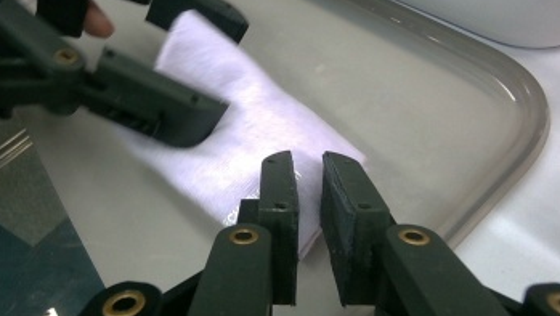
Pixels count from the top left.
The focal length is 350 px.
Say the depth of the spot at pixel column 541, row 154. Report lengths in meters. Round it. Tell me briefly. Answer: About 0.12 metres.
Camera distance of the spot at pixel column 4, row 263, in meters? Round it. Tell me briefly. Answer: Depth: 0.14 metres.
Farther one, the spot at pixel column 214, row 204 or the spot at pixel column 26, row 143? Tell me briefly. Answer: The spot at pixel column 26, row 143 is more distant.
